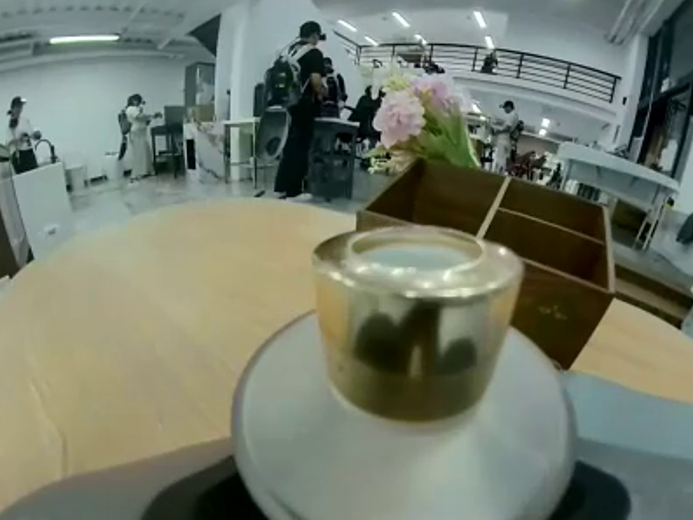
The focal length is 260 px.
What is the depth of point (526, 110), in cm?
556.5
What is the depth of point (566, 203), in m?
0.239
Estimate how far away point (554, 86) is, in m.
4.580
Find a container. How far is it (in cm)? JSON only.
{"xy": [414, 348], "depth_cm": 6.5}
